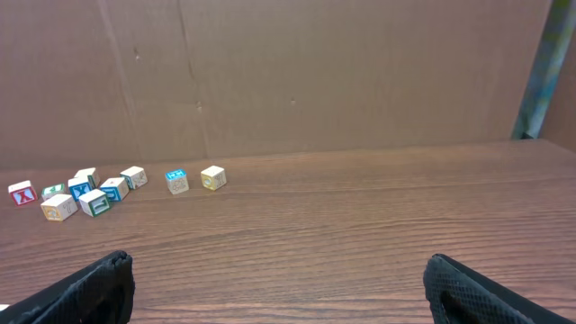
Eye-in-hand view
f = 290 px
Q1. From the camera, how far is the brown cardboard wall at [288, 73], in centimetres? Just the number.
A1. 57.2

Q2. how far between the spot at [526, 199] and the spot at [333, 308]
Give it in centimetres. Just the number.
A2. 35.0

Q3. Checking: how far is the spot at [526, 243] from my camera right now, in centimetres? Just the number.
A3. 34.8

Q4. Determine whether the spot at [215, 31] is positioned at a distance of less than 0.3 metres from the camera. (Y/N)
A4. N.

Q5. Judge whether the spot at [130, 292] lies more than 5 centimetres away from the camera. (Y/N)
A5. Y.

